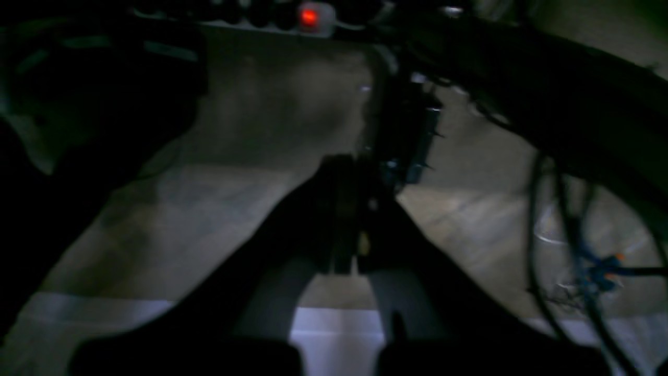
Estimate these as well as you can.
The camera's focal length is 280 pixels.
Between point (x=482, y=141) and point (x=149, y=194), what's the distance?
A. 123.0 centimeters
B. 180.3 centimeters
C. 84.0 centimeters
C.
Tell me how much more distant point (x=144, y=275) is than point (x=103, y=215).
A. 2.4 centimeters
B. 4.5 centimeters
C. 15.4 centimeters
D. 8.3 centimeters
C.
Seen from the camera, which is farther off, point (x=71, y=309) or point (x=149, y=194)?
A. point (x=71, y=309)
B. point (x=149, y=194)
A.
How far away from the viewer does point (x=229, y=122) sit?
A. 39.9 centimeters
B. 62.1 centimeters
B.
So how far away from us is point (x=253, y=143) in this picture?
A. 20.0 centimeters
B. 36.1 centimeters
C. 65.4 centimeters
C.
